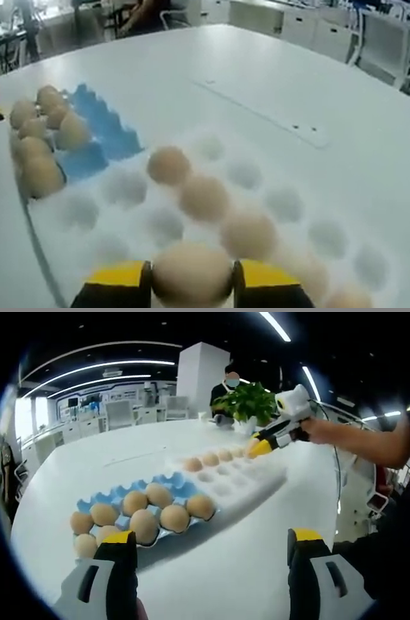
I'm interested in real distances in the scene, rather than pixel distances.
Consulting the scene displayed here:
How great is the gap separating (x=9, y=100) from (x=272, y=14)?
375.5 centimetres

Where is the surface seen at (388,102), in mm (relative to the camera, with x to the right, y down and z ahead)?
(504, -133, 543)

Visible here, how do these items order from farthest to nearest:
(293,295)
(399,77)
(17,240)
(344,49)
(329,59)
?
(344,49) > (399,77) > (329,59) > (17,240) > (293,295)

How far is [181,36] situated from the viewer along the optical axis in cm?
83.0

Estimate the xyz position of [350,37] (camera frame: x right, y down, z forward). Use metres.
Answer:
(1.417, -1.101, 1.934)

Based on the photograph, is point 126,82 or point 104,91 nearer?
point 104,91

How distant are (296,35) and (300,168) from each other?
254.7 centimetres

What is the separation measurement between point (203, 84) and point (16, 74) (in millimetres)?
543

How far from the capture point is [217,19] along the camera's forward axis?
118.65 inches

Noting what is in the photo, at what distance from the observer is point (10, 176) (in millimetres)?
255

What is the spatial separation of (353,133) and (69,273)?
46.0cm

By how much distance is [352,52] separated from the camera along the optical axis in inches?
78.91

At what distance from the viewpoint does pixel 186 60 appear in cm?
60.7

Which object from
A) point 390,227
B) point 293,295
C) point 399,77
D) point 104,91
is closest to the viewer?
point 293,295

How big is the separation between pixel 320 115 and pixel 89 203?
1.348ft

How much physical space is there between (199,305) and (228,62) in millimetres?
610

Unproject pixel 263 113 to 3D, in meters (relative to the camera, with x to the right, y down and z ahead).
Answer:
(0.100, -0.069, 0.419)

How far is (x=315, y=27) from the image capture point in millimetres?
2159

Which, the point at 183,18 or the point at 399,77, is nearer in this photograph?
the point at 399,77

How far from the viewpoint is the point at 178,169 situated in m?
0.234

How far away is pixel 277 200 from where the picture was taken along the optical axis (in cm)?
22.9

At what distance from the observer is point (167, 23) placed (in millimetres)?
2035

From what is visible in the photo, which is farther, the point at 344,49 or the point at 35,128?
the point at 344,49
